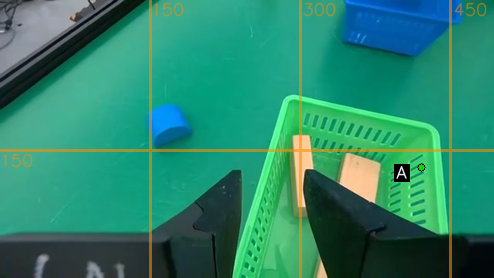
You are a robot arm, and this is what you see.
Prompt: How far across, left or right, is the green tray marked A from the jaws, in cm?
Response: right by 11.3 cm

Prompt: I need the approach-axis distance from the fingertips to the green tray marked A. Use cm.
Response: approx. 6.4 cm

